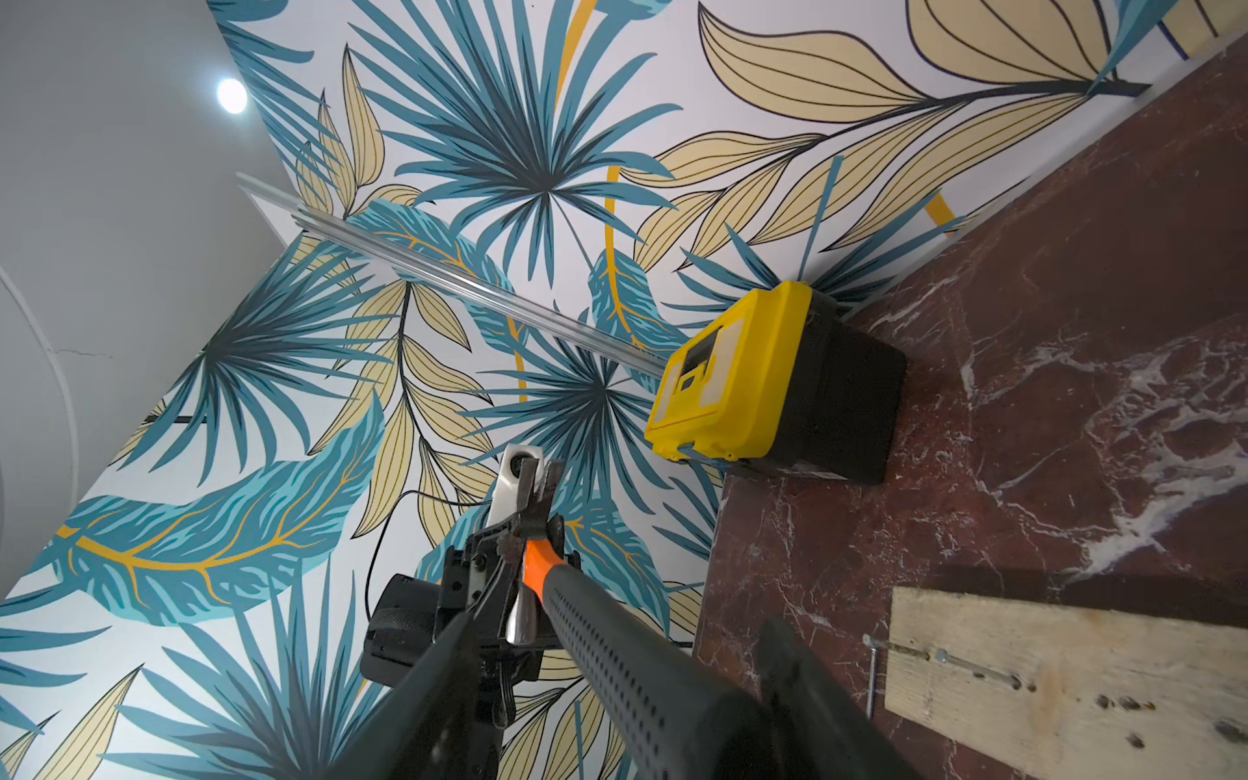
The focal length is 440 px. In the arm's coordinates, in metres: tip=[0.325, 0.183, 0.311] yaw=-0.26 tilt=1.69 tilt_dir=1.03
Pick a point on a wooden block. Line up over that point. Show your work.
Wooden block: pixel (1133, 708)
Going straight down, the gripper lands at: (650, 648)
Error right in the picture ≈ 0.003 m
Error up in the picture ≈ 0.092 m, ignoring height (the point only appears below the landing spot because of the viewpoint)
Picture right, in the arm's axes = (cos(yaw), sin(yaw)) = (cos(-0.26), sin(-0.26)) = (0.966, -0.257)
Picture up, in the arm's axes = (-sin(yaw), cos(yaw)) = (0.257, 0.966)
Move = error right × picture right + error up × picture up = 0.003 × (0.966, -0.257) + 0.092 × (0.257, 0.966) = (0.027, 0.088) m
Target = tip + move = (0.325, 0.183) + (0.027, 0.088) = (0.352, 0.271) m
Length of the move = √(0.027² + 0.088²) = 0.092 m
Already lined up (within 0.02 m)? 0.092 ≥ 0.02, so no
